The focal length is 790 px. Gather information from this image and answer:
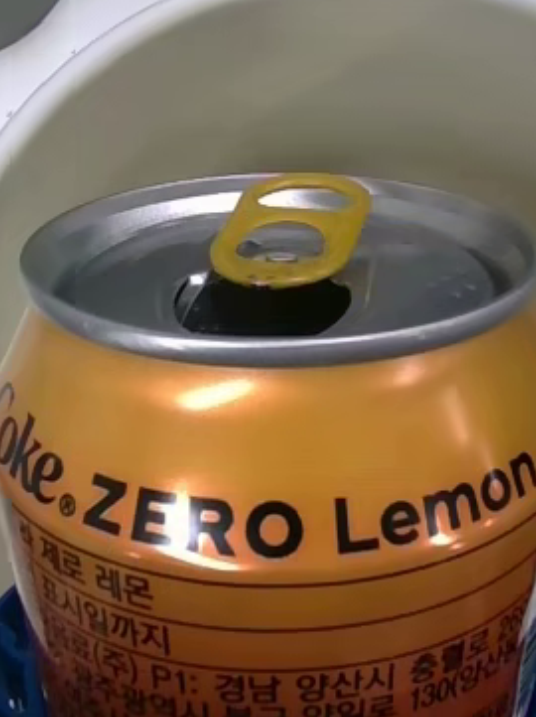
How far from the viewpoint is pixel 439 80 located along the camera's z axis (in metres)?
0.208

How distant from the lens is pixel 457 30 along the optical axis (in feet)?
0.598

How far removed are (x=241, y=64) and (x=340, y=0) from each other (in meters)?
0.036

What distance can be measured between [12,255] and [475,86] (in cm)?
13.0

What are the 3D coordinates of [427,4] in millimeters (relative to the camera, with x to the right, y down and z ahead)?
(37, -81, 173)

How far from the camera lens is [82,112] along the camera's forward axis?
0.181 metres

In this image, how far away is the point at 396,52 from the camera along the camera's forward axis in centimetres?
19.8

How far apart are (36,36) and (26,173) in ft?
0.883

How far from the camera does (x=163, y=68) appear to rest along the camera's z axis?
185 millimetres

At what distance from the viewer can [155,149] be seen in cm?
22.7

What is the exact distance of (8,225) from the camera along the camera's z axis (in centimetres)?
19.2

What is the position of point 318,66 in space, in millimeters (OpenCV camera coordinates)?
(14, -79, 208)

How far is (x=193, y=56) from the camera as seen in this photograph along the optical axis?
0.186 metres

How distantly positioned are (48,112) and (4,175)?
0.018m

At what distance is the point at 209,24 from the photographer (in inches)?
6.81

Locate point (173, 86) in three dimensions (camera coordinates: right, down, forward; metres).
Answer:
(-0.024, -0.070, 0.196)
